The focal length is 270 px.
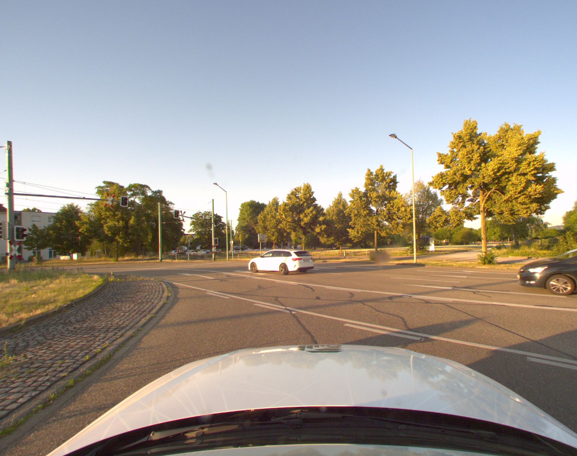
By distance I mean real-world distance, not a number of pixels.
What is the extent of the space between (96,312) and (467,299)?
30.9ft

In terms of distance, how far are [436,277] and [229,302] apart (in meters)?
9.77

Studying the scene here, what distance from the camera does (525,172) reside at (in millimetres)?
15249

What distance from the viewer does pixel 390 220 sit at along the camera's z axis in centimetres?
2572

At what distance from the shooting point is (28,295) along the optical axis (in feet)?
29.5

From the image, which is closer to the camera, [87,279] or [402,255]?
[87,279]

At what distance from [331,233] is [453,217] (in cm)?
1576

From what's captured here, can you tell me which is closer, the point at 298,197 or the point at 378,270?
the point at 378,270

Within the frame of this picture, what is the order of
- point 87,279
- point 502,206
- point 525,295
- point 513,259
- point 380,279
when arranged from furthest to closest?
point 513,259, point 502,206, point 87,279, point 380,279, point 525,295

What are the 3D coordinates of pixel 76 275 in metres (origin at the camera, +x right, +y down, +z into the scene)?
(-10.95, 2.51, 15.19)

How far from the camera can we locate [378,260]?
25148mm

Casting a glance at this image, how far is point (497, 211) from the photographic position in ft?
54.0

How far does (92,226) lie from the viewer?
139 ft

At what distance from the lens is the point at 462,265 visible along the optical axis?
1702 cm

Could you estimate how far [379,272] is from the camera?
1517cm

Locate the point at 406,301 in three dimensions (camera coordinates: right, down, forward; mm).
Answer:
(3282, 1994, 7024)

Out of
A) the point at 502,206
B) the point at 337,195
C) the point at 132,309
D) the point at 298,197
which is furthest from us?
the point at 337,195

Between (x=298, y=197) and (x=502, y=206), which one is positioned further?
(x=298, y=197)

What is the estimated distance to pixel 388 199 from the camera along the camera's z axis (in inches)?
973

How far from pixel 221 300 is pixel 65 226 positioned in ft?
176

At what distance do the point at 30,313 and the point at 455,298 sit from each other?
33.7 ft

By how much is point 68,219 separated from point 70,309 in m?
53.7

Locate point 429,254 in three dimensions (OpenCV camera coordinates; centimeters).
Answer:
(1677, 303, 2994)
